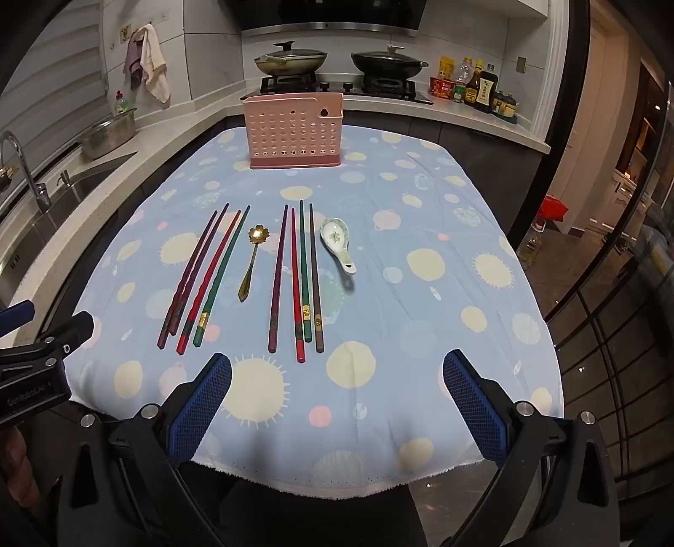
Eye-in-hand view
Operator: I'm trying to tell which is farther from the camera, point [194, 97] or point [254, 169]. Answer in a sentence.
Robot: That would be point [194, 97].
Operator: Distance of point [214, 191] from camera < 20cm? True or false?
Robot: False.
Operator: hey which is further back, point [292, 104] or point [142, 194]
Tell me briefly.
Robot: point [142, 194]
